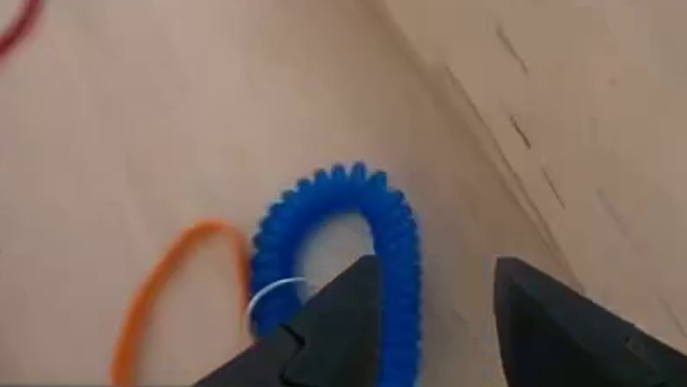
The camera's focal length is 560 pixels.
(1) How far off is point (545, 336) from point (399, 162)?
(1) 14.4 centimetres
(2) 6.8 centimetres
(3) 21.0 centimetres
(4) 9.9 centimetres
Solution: (2) 6.8 centimetres
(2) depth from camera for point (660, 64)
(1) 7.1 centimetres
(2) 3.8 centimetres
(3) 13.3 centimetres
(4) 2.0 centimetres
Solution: (3) 13.3 centimetres
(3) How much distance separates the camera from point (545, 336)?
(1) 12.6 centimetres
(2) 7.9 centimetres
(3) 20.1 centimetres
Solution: (2) 7.9 centimetres
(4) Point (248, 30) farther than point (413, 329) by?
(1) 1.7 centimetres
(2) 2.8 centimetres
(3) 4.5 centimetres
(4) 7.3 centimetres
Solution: (2) 2.8 centimetres
